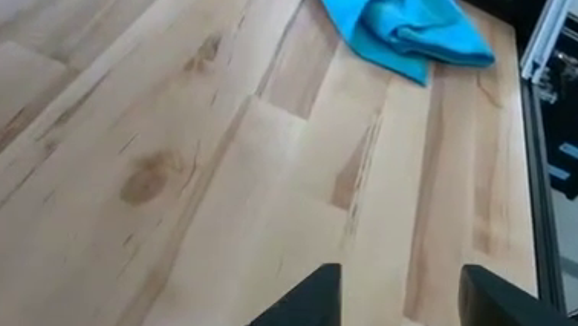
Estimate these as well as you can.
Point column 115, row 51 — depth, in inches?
13.4 inches.
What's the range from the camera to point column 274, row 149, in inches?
12.6 inches.
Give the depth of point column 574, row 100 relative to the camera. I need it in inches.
23.2 inches.
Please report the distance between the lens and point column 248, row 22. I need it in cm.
40.4 centimetres.
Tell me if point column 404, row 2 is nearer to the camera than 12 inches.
Nope.
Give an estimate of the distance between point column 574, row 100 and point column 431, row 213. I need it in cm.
39.2 centimetres.
